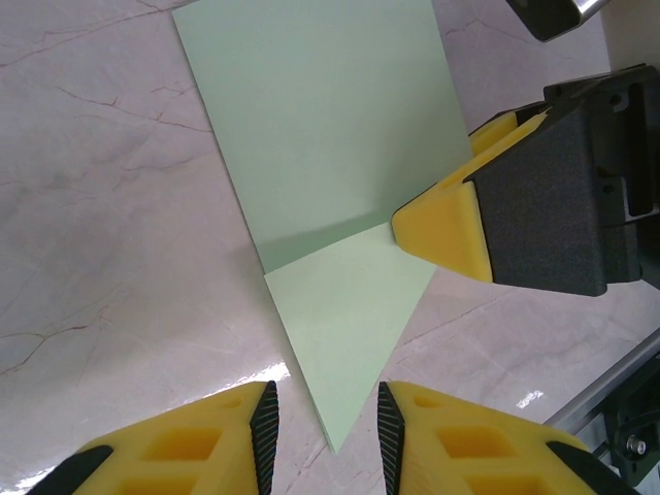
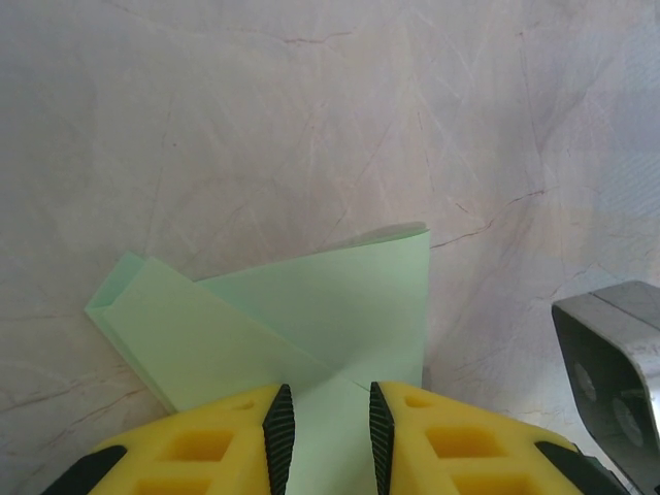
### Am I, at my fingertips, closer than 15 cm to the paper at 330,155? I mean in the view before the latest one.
Yes

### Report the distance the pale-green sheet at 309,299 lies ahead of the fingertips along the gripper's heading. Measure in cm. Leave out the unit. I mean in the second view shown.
0.9

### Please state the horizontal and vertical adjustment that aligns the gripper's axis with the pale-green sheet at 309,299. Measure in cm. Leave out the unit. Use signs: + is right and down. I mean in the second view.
(-0.4, -2.2)

